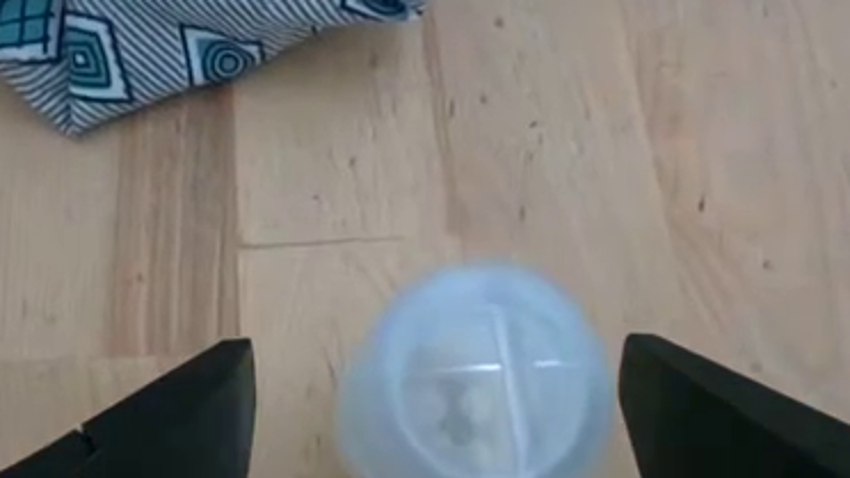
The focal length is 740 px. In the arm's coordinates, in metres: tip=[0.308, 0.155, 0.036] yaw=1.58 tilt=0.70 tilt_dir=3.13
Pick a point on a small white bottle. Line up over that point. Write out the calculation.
Small white bottle: pixel (474, 392)
Spot straight below the gripper: (436, 368)
Offset right in the image ≈ 0.002 m
Offset up in the image ≈ -0.006 m
Image right, in the arm's axes = (cos(yaw), sin(yaw)) = (cos(1.58), sin(1.58)) = (-0.009, 1.000)
Image up, in the arm's axes = (-sin(yaw), cos(yaw)) = (-1.000, -0.009)
Move = offset right × image right + offset up × image up = 0.002 × (-0.009, 1.000) + (-0.006) × (-1.000, -0.009) = (0.006, 0.002) m
Goal = tip + move = (0.308, 0.155) + (0.006, 0.002) = (0.314, 0.157) m
Distance to move = √(0.006² + 0.002²) = 0.006 m
Lined up before moving (within 0.02 m)? 0.006 < 0.02, so yes
